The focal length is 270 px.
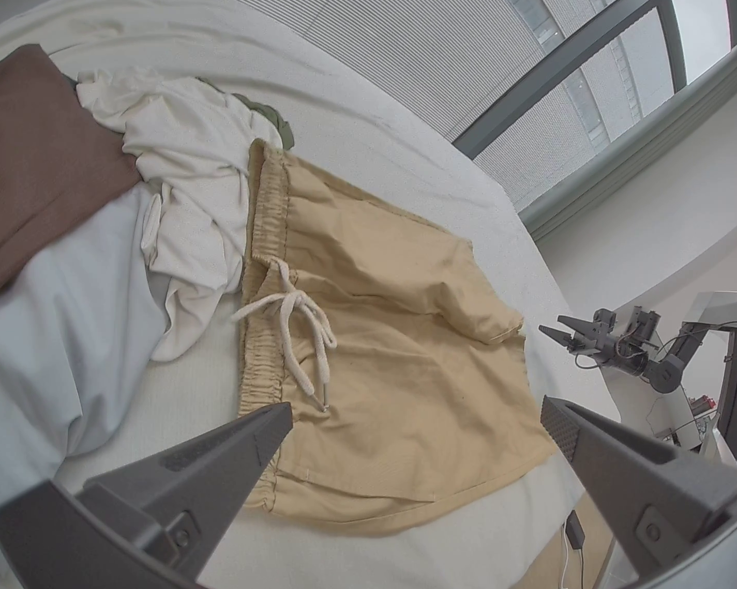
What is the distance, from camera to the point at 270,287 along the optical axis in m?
0.210

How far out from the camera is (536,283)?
0.787 m

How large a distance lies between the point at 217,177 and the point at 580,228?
222.3cm

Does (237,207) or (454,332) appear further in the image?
(454,332)

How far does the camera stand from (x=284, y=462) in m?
0.173

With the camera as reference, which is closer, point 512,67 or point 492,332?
point 492,332

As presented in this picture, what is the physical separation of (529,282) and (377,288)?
26.93 inches

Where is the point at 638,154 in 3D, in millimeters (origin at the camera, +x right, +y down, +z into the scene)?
(1775, -916, 1062)

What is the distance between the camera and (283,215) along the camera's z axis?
23.4cm

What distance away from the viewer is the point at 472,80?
3.312 ft

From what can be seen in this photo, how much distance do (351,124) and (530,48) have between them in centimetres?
121.7

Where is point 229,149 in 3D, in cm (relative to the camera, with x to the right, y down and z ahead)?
(-13.5, -13.3, 22.0)

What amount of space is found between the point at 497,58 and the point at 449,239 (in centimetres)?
119.2

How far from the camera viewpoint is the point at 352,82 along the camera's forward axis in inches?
27.57

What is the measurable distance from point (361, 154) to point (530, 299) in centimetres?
58.0

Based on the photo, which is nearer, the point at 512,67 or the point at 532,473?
the point at 532,473

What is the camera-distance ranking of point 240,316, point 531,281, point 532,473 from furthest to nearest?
point 531,281 → point 532,473 → point 240,316

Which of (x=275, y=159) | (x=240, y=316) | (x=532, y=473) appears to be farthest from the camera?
(x=532, y=473)

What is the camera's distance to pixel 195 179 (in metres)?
0.189

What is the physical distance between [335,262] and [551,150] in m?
1.760

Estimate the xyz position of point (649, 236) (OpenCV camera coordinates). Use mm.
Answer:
(1886, -360, 1167)

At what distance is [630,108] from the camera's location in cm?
93.7

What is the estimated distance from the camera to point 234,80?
1.121ft
